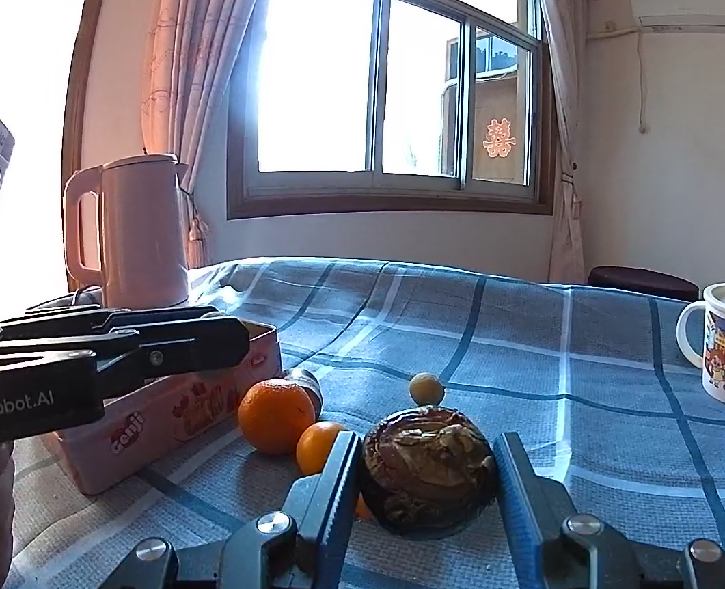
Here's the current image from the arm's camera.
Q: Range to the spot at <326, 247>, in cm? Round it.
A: 154 cm
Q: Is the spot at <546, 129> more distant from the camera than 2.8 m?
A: no
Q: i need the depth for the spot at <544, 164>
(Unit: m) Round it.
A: 2.21 m
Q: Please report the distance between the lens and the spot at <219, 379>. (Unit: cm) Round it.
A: 29 cm
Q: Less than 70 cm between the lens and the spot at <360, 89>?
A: no
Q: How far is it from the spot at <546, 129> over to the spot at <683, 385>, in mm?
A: 2267 mm
